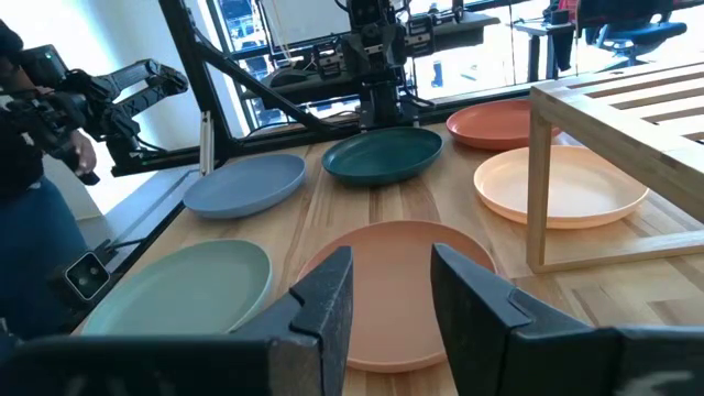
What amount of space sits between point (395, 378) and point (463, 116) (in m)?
0.53

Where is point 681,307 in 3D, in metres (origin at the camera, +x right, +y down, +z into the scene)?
(0.245, 0.083, 0.269)

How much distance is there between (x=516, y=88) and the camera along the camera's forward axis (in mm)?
795

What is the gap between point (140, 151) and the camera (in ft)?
2.77

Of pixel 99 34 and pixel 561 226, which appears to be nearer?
pixel 561 226

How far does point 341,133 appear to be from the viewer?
0.76 metres

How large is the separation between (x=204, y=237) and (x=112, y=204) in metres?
3.00

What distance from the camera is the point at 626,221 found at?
1.195ft

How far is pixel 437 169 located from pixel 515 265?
0.24m

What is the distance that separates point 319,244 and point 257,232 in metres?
0.10

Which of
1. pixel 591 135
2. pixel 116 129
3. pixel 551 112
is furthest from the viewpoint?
pixel 116 129

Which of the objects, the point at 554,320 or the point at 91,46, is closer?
the point at 554,320

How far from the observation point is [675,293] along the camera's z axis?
28.0cm

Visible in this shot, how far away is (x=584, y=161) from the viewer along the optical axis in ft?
1.55

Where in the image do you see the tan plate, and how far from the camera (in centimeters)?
[391, 275], 35.7 centimeters

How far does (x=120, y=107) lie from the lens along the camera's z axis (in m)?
0.74

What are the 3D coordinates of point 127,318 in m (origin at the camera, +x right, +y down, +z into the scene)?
(-0.245, 0.127, 0.373)

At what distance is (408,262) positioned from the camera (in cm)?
36.9
